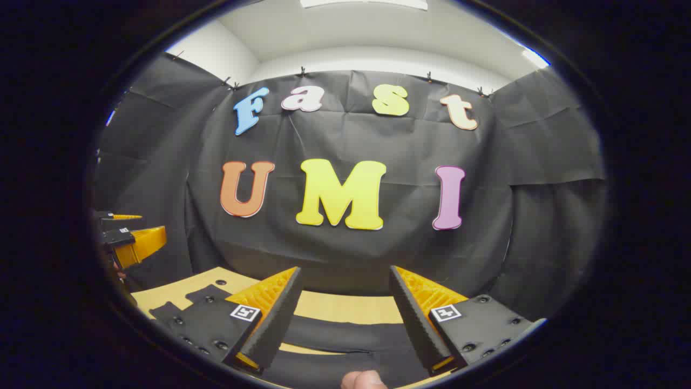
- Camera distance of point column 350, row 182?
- 66.9cm.
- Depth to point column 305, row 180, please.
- 67.8cm.
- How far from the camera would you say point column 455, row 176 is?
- 65.4cm.
